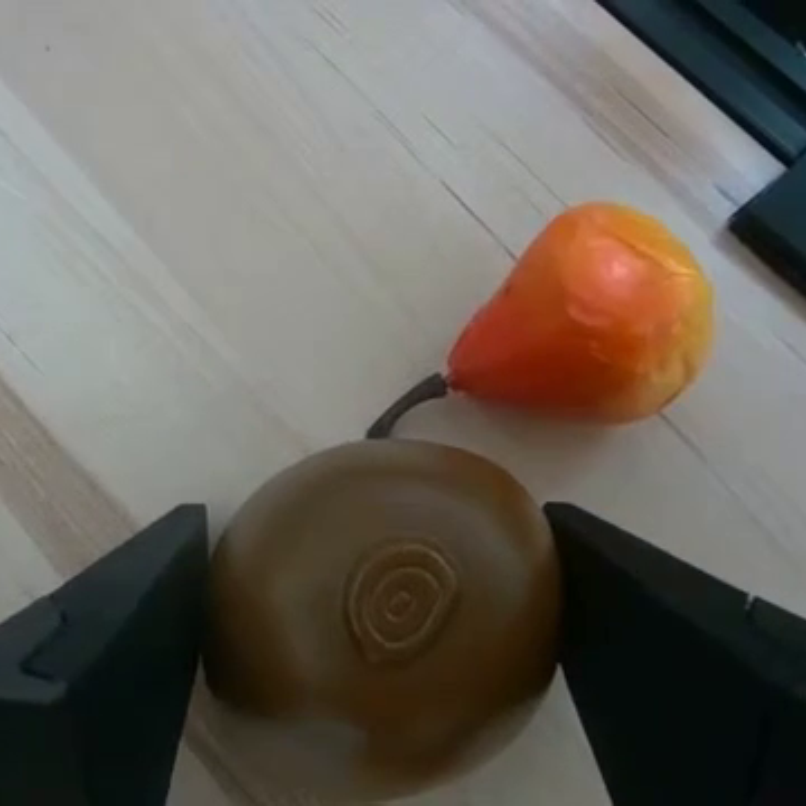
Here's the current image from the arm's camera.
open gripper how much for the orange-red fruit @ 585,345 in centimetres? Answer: 2.8
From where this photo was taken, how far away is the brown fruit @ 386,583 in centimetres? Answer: 8.5
